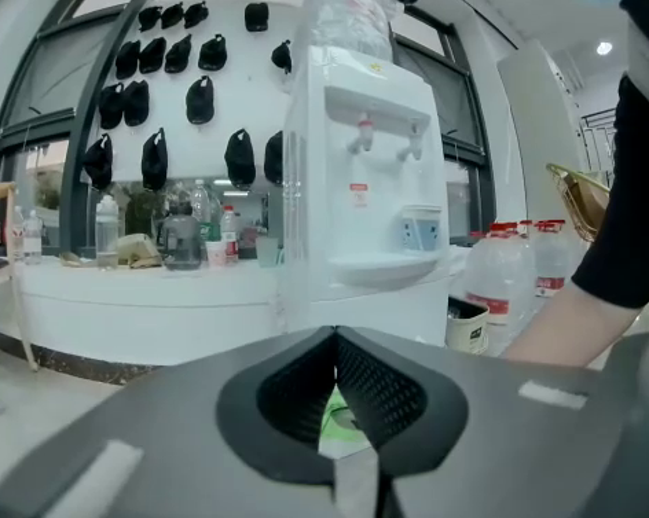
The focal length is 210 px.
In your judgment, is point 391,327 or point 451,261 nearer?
point 391,327

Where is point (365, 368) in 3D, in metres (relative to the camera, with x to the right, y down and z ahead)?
(0.017, 0.047, 0.084)

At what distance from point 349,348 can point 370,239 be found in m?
0.279

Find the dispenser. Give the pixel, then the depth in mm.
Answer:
(360,191), 341 mm

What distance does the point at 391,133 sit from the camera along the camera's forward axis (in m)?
0.345

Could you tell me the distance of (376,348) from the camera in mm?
84

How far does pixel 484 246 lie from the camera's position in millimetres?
661

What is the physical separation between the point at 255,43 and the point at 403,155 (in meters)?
1.177

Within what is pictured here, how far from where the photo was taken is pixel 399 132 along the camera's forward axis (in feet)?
1.148

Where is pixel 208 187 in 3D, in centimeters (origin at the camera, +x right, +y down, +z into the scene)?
(-53.3, -31.0, 83.5)

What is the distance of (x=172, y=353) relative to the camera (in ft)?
1.813

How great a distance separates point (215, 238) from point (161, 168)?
40.3 cm

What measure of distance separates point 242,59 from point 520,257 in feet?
5.119

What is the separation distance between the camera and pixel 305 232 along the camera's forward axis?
306mm

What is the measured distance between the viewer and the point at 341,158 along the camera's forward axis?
0.322m

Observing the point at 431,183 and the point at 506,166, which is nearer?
the point at 431,183

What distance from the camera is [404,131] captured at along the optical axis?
35.1 cm

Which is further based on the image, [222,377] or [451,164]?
[451,164]
